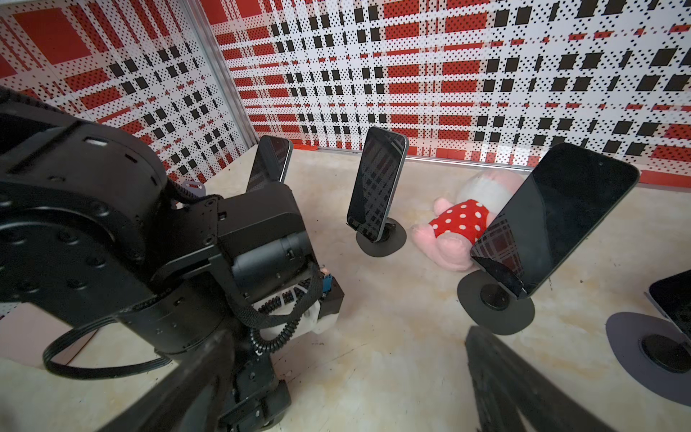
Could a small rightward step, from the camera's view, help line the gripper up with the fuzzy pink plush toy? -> yes
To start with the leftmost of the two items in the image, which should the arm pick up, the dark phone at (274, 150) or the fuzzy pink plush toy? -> the dark phone
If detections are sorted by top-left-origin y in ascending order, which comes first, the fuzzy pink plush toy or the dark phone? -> the dark phone
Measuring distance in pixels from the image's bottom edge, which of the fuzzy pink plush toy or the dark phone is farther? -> the dark phone
